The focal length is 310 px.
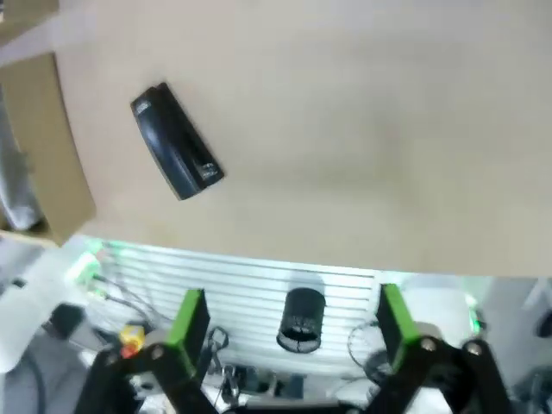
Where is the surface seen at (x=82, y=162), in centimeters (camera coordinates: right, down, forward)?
(-25.9, -6.7, 35.6)

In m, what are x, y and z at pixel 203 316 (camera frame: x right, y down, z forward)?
(-0.032, 0.046, 0.129)

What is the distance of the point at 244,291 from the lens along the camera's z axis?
2.039ft

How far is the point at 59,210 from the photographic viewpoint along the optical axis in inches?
12.86

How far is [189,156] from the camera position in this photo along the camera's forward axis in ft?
0.925

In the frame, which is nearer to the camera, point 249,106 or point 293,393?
point 249,106

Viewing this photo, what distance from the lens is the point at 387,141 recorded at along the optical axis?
0.892 feet

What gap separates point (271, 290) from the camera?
1.974 ft

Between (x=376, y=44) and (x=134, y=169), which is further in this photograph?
(x=134, y=169)

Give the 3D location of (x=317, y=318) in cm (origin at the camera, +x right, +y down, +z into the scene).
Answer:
(7.6, 19.3, 54.1)

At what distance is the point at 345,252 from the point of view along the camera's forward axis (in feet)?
1.130

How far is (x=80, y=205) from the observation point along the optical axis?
0.363 meters

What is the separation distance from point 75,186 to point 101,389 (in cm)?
36.1

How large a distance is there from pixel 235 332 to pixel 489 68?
2.300 feet

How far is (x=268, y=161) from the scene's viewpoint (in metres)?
0.307

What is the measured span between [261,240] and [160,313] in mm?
507

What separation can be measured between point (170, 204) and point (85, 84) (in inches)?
7.23

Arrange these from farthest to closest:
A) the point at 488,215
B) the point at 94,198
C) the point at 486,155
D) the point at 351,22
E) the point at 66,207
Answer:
the point at 94,198 → the point at 66,207 → the point at 488,215 → the point at 486,155 → the point at 351,22

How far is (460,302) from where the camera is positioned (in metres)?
0.458

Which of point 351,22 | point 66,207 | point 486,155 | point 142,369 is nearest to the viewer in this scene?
point 142,369

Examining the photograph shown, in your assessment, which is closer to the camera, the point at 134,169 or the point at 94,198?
the point at 134,169

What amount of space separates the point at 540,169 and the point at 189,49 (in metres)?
0.382

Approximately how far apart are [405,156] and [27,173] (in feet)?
1.353
